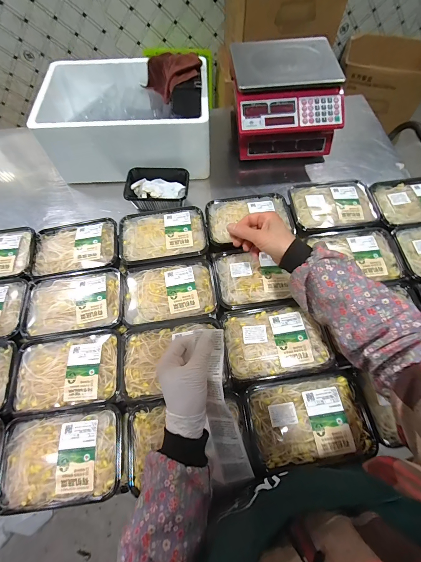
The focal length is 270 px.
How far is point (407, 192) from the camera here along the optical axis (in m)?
0.605

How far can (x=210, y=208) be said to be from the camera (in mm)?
603

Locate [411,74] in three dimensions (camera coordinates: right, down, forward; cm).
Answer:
(113.1, -116.1, 153.8)

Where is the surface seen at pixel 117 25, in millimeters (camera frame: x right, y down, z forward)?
(-548, -1505, 1607)

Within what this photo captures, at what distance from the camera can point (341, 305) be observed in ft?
1.244

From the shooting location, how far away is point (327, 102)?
0.763 m

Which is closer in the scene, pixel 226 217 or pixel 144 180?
pixel 226 217

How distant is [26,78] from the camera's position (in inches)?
70.88

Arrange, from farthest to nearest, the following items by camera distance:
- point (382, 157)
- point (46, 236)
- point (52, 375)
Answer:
point (382, 157), point (46, 236), point (52, 375)

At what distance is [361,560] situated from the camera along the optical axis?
0.660 ft

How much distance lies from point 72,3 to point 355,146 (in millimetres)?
1738

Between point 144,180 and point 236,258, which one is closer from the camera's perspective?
point 236,258

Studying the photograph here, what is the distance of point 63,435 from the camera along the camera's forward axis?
41.2cm

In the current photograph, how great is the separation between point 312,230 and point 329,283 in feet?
0.739

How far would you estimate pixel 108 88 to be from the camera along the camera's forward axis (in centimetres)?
89.7

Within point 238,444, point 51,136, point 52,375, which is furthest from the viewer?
point 51,136

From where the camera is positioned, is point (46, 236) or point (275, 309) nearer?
point (275, 309)

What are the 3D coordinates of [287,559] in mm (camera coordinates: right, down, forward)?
(66, 239, 234)

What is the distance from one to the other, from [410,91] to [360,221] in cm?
164.9

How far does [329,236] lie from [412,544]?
1.555 feet

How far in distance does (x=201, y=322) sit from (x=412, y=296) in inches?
15.31

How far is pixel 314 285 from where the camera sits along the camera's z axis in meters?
0.403

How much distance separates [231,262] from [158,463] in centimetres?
35.6
